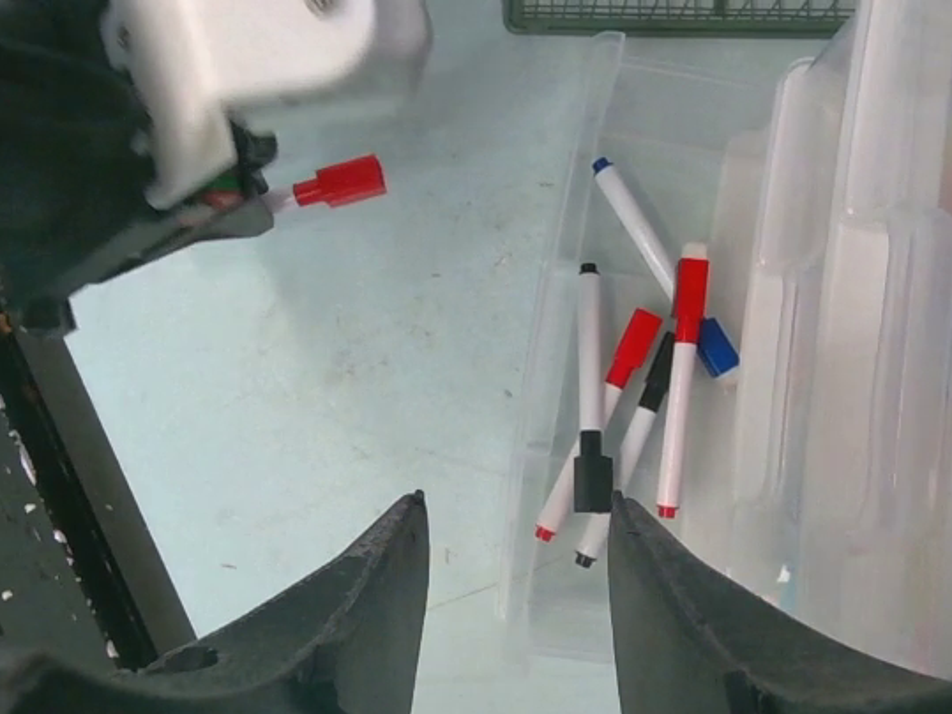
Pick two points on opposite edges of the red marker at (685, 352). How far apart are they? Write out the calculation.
True size ≈ 11.1 cm
Endpoints: (671, 517), (695, 242)
Size in the image = √((695 - 671)² + (517 - 242)²) = 276 px
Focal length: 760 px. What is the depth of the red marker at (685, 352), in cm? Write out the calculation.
Distance = focal length × true size / size in the image = 760 × 11.1 / 276 = 30.6 cm
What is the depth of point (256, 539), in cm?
33.2
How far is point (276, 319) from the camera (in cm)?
33.2
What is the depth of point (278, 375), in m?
0.332
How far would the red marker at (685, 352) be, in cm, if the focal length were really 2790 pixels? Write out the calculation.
Distance = focal length × true size / size in the image = 2790 × 11.1 / 276 = 112.2 cm
